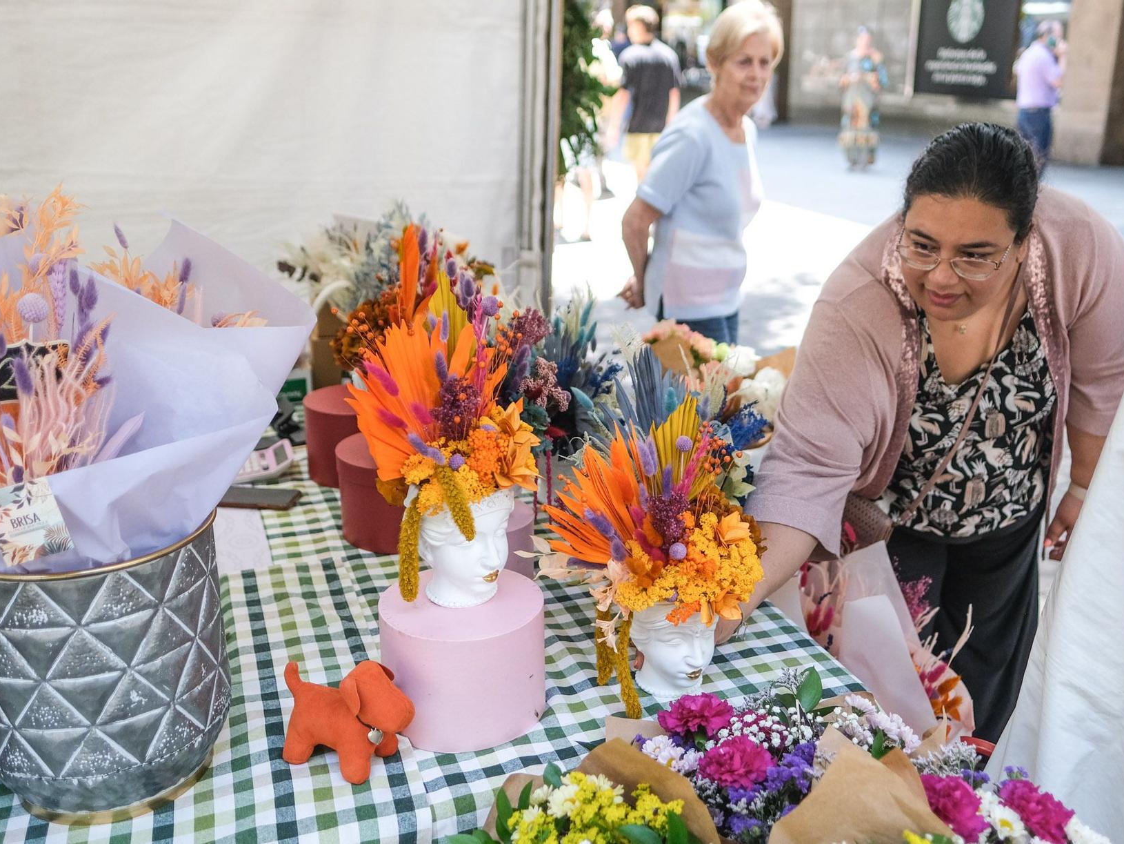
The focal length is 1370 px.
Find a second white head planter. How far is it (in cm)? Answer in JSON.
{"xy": [464, 555], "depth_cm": 155.6}
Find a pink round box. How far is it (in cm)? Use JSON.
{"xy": [467, 665], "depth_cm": 152.2}
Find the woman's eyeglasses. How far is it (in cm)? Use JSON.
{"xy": [958, 263], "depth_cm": 189.5}
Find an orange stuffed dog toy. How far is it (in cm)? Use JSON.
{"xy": [347, 718], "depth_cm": 150.5}
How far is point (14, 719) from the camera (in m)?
1.34
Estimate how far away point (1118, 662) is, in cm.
143.9
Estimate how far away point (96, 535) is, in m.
1.28
